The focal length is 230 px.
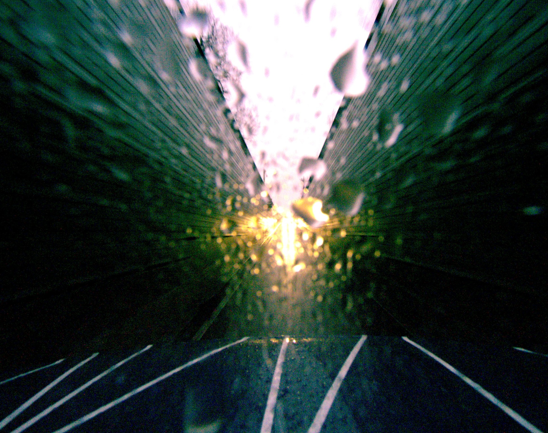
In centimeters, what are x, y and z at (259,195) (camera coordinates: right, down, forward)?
(-127, -184, 2073)

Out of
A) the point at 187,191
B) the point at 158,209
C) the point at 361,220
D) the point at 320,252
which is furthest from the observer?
the point at 320,252

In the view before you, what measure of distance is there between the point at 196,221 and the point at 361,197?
4.98 metres

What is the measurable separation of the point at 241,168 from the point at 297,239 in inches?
251

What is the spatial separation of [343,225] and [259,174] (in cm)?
1515

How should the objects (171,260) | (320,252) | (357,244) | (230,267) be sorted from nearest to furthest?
(171,260)
(357,244)
(230,267)
(320,252)

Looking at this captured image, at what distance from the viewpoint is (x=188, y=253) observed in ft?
19.5

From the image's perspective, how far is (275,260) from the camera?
9.06m

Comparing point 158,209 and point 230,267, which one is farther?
point 230,267

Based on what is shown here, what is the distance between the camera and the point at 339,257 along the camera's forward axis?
8.99 m

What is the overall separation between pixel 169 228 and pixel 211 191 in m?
2.96

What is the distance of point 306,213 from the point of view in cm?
2854

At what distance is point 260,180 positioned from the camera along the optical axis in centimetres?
2345

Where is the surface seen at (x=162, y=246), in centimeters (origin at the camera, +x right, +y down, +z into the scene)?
(-226, 61, 477)

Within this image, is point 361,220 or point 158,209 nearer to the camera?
point 158,209

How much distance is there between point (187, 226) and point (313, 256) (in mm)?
5011

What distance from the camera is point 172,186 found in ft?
17.2

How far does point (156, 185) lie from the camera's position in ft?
15.1

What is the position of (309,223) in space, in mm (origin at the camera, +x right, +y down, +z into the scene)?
(4025, 792, 25978)

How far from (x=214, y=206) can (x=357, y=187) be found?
4907mm

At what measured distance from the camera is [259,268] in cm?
772

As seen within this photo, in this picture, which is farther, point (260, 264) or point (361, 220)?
point (260, 264)

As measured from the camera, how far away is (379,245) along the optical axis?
18.7 ft
